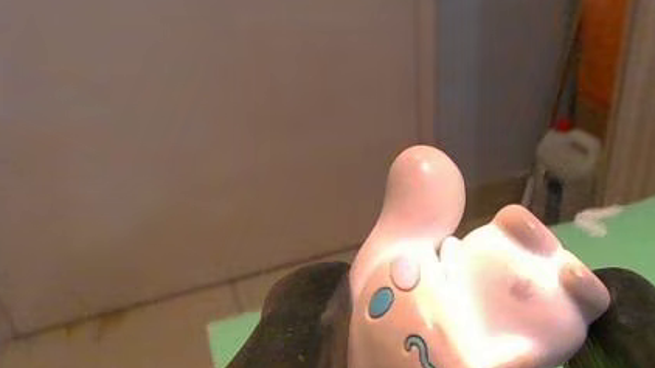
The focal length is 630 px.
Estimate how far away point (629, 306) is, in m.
0.078
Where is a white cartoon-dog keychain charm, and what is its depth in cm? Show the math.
Pixel: (463, 354)
Edge pixels: (350, 325), (582, 342)
Size in pixels = sqrt((582 - 350)**2 + (342 - 325)**2) = 233 px
True size ~ 2.9 cm
Distance = focal length * true size / size in pixels = 630 * 2.9 / 233 = 7.8 cm
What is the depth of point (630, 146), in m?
1.015
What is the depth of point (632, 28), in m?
0.955
